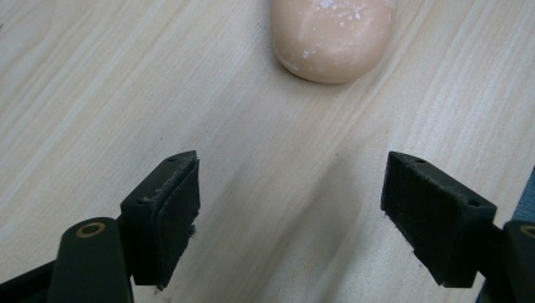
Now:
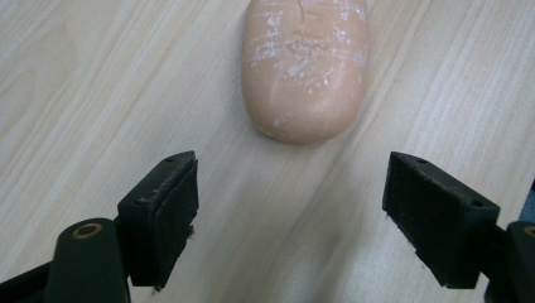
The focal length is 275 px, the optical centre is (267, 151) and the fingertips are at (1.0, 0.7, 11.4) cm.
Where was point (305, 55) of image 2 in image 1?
out of view
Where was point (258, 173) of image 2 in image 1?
[279, 113]
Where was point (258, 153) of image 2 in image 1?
[280, 93]
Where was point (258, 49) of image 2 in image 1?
out of view
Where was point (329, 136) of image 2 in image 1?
[356, 74]
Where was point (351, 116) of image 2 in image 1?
[378, 55]
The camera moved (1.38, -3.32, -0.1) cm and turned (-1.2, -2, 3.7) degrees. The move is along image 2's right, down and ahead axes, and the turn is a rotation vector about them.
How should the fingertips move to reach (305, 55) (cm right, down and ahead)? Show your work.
Match in image 1: out of view, so can't triangulate
Estimated depth ≈ 11.4 cm
Right of the camera = (x − centre x) × depth / focal length = (305 − 267) × 11.4 / 275 = 1.6 cm
Down from the camera = (y − centre y) × depth / focal length = (55 − 151) × 11.4 / 275 = -4.0 cm
From the fingertips = (right, down, depth) − fingertips = (1.6, -4.0, 11.4) − (1.0, 0.7, 11.4) = (0.6, -4.7, 0.0) cm
If I closed now, would that point be between the fingertips? no
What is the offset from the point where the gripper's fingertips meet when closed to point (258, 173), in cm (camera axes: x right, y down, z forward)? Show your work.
Match in image 1: (279, 113)
Lens distortion: small
Corrected for the turn = (279, 113) rotated by (1.2, 2, -3.7) degrees = (286, 106)
Disparity in y = 106 − 173 = -67 px
Pixels from centre = 106 − 151 = -45 px
Depth = (focal length × move down − pixels from centre × move ahead) / disparity = (275 × (-3.32) − (-45) × (-0.1)) / (-67) = (-913 − 4.5) / (-67) = -917.5 / (-67) = 13.7 cm
Right of the camera = (x − centre x) × depth / focal length = (258 − 267) × 13.7 / 275 = -0.4 cm
Down from the camera = (y − centre y) × depth / focal length = (173 − 151) × 13.7 / 275 = 1.1 cm
From the fingertips = (right, down, depth) − fingertips = (-0.4, 1.1, 13.7) − (1.0, 0.7, 11.4) = (-1.4, 0.4, 2.3) cm
If I closed now, would that point be between the fingertips? no
